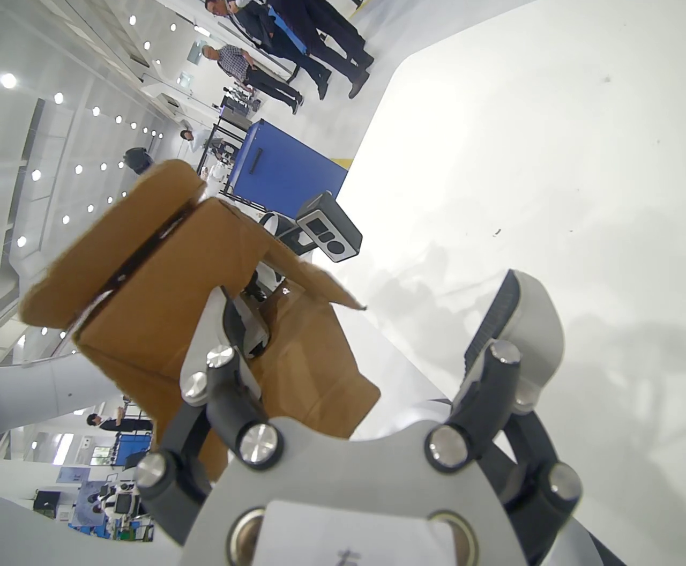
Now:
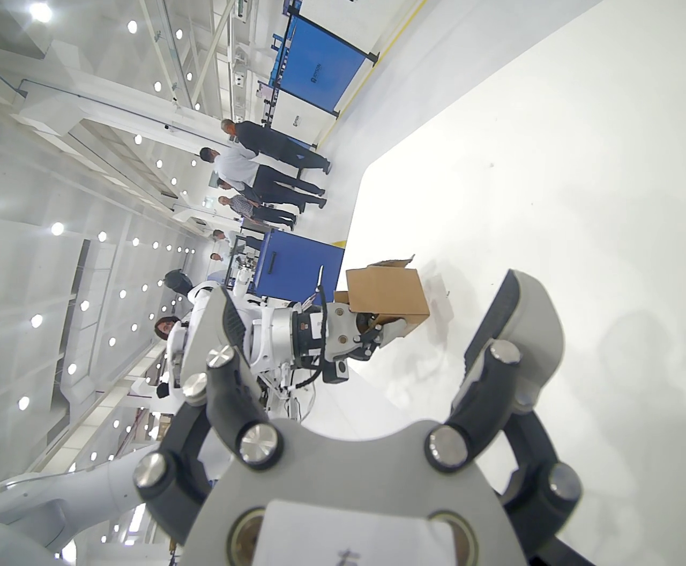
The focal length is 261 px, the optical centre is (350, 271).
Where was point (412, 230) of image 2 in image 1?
[459, 147]
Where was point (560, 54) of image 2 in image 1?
out of view
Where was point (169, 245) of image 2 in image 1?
[134, 122]
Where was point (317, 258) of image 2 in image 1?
[311, 170]
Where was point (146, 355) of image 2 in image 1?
hidden
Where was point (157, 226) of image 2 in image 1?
[122, 97]
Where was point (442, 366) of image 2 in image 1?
[466, 314]
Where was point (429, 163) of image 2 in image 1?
[504, 62]
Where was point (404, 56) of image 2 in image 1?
out of view
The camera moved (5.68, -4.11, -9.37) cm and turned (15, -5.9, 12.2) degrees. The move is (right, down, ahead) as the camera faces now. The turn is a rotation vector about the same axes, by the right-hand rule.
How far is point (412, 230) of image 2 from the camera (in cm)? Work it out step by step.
Match in image 1: (459, 147)
Lens distortion: small
With the camera's turn undone = (459, 147) rotated by (-15, 5.9, -12.2) degrees = (459, 198)
Parallax in x = 459 - 412 = 47 px
Pixels from centre = 459 - 350 = 109 px
Depth = (focal length × move right - pixels from centre × move ahead) / parallax = (261 × 5.68 - 109 × (-9.37)) / 47 = (1482.48 - (-1021.33)) / 47 = 2503.81 / 47 = 53.3 cm
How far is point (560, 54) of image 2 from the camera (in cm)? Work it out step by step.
Match in image 1: out of view, so can't triangulate
Depth ≈ 32.6 cm
